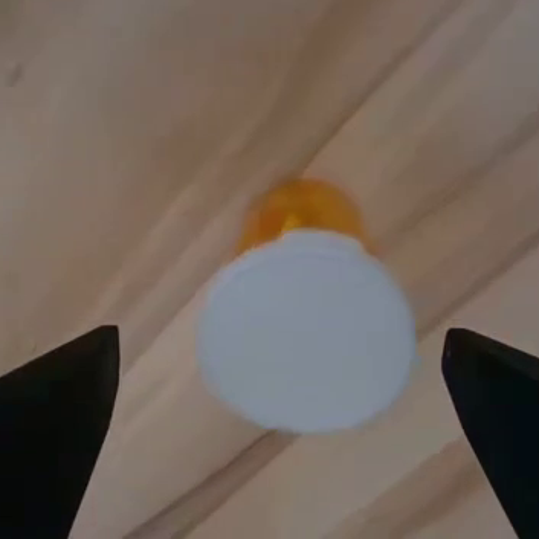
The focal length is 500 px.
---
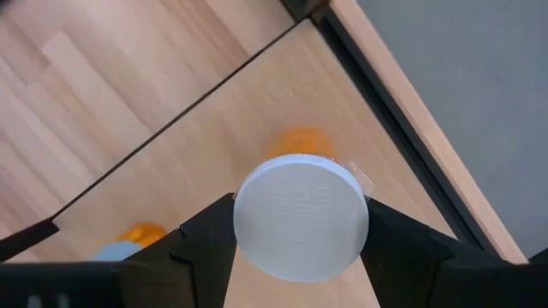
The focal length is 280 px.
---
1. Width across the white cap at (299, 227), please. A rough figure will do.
45 mm.
